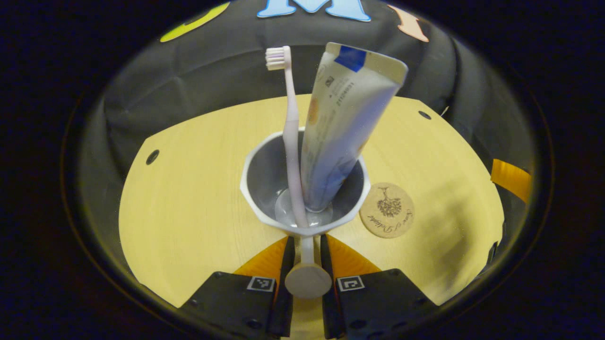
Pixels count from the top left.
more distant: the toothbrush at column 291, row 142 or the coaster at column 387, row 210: The coaster
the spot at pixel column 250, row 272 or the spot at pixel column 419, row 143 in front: The spot at pixel column 250, row 272
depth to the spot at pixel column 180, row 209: 17.3cm
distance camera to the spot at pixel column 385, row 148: 24.0cm
